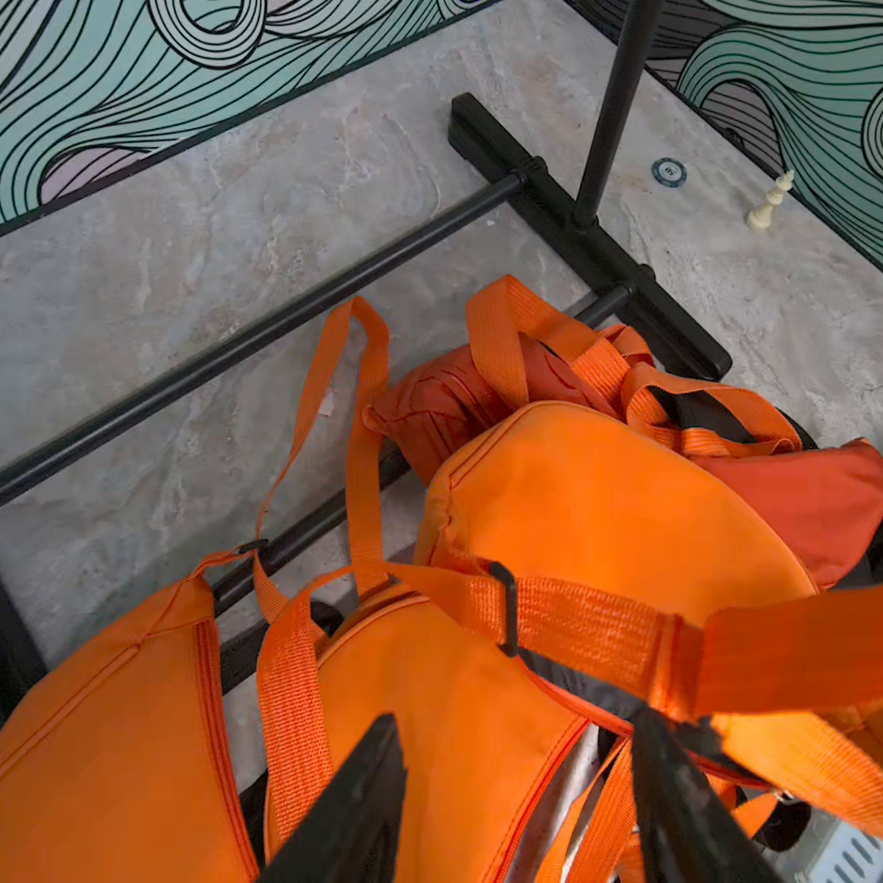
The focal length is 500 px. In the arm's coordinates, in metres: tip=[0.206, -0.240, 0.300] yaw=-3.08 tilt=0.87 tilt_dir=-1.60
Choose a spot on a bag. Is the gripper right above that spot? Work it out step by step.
Bag: at (444, 732)
Where the gripper would land: (478, 690)
Offset right in the picture ≈ -0.019 m
Offset up in the picture ≈ -0.021 m
Picture right, in the arm's axes = (cos(yaw), sin(yaw)) = (cos(-3.08), sin(-3.08)) = (-0.998, -0.062)
Picture up, in the arm's axes = (-sin(yaw), cos(yaw)) = (0.062, -0.998)
Move = offset right × picture right + offset up × picture up = -0.019 × (-0.998, -0.062) + (-0.021) × (0.062, -0.998) = (0.018, 0.022) m
Target = tip + move = (0.206, -0.240) + (0.018, 0.022) = (0.224, -0.218) m
Length of the move = √(0.018² + 0.022²) = 0.028 m
Lined up (within 0.02 m)? 0.028 ≥ 0.02, so no
